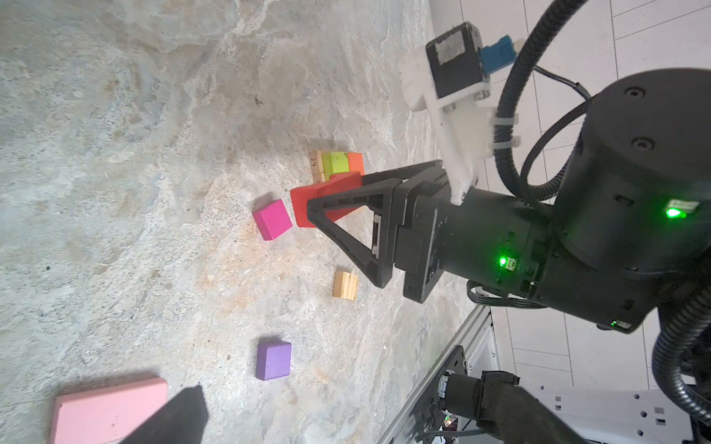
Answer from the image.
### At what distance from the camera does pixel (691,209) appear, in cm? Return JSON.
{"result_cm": 10.3}

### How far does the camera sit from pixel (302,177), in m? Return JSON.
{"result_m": 0.369}

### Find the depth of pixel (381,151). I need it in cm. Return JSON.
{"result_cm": 50.3}

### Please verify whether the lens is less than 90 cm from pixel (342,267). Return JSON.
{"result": true}

